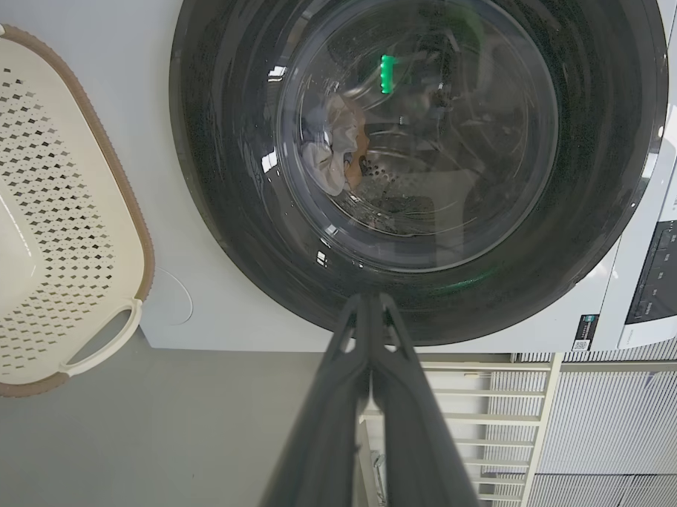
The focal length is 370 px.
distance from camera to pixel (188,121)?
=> Approximately 0.363 m
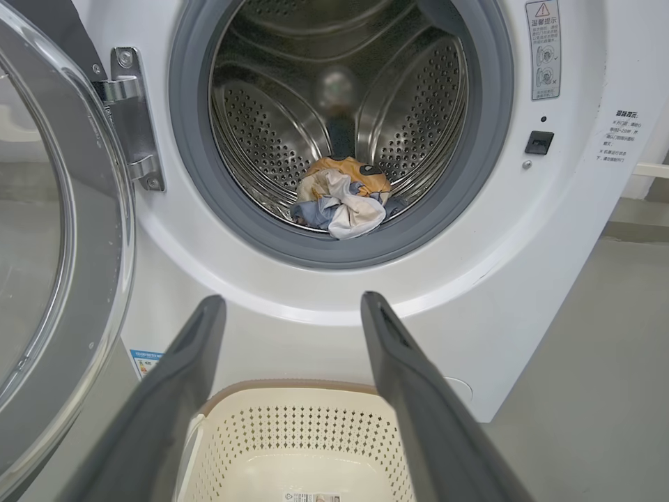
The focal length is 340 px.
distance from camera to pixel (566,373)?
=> Approximately 0.694 m
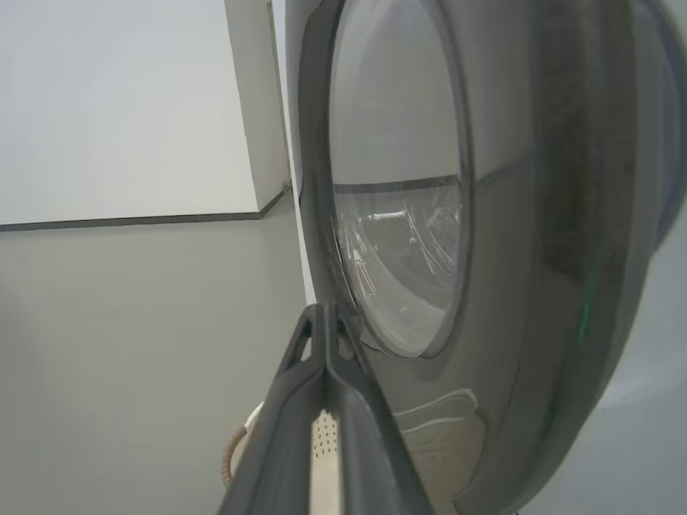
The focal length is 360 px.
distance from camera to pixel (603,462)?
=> Approximately 0.305 m
